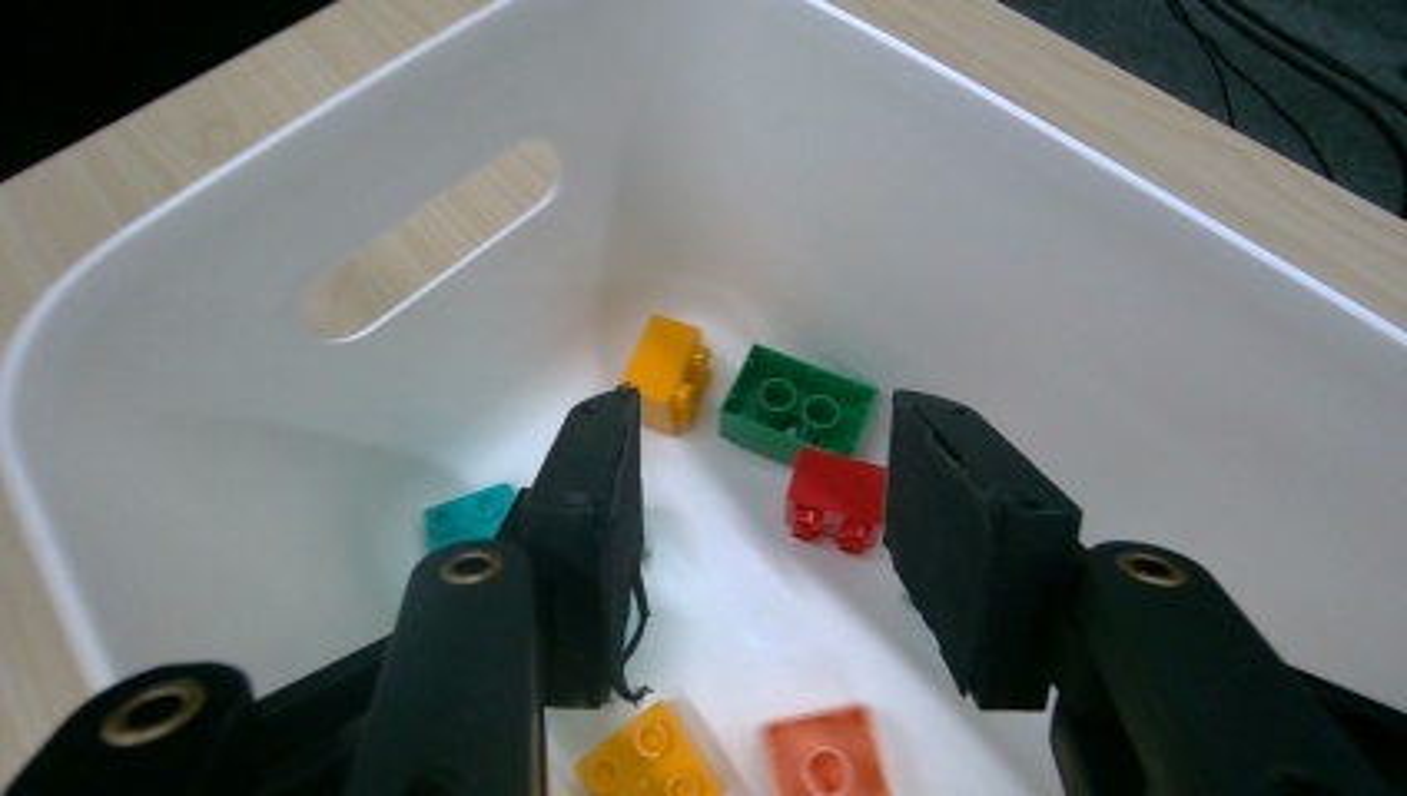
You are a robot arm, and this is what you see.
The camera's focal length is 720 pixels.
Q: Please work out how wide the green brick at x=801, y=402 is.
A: The true width of the green brick at x=801, y=402 is 1.8 in.
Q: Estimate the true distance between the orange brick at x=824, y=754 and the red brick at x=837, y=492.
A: A string stretched from the orange brick at x=824, y=754 to the red brick at x=837, y=492 would measure 3.1 in.
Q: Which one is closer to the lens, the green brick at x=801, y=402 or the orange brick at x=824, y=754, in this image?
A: Of the green brick at x=801, y=402 and the orange brick at x=824, y=754, the one in front from the camera's view is the orange brick.
